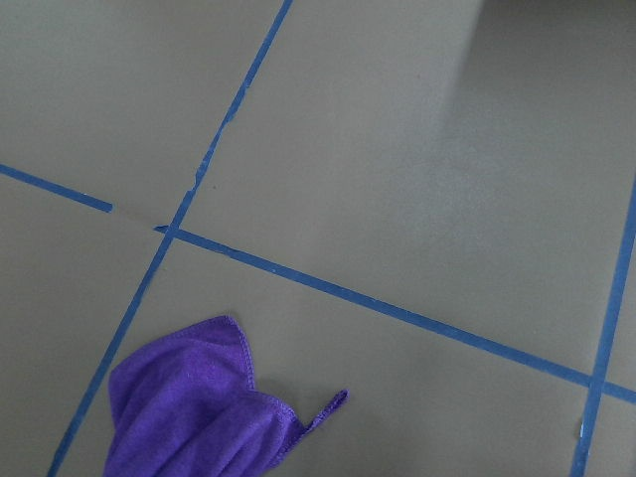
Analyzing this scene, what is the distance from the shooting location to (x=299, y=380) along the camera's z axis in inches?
15.53

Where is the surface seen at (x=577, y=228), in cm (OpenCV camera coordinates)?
(22.9, -0.8, 40.7)

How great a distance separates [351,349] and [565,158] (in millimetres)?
266

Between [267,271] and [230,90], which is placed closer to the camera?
[267,271]

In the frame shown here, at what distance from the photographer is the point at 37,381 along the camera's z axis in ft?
1.376

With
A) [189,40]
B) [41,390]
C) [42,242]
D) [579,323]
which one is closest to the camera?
[579,323]

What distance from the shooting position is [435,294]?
1.325 ft

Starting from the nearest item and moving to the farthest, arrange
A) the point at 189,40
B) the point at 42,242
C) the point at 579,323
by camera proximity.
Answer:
the point at 579,323 < the point at 42,242 < the point at 189,40

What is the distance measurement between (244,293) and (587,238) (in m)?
0.310

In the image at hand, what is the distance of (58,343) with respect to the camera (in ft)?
1.406

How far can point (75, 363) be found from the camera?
0.421 metres

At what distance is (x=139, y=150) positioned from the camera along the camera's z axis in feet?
1.587

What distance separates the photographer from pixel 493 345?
38.6cm

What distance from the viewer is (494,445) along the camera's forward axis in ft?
1.188

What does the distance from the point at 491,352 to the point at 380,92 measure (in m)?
0.273

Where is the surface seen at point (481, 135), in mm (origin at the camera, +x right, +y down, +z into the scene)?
(157, -98, 445)

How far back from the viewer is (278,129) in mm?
473

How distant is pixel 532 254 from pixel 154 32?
472 millimetres

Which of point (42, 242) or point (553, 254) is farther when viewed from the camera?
point (42, 242)

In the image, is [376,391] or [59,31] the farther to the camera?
[59,31]

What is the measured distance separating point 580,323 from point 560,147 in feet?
0.539

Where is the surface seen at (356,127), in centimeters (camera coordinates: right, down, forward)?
(3.7, -11.0, 46.3)

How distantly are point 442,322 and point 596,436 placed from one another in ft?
0.468
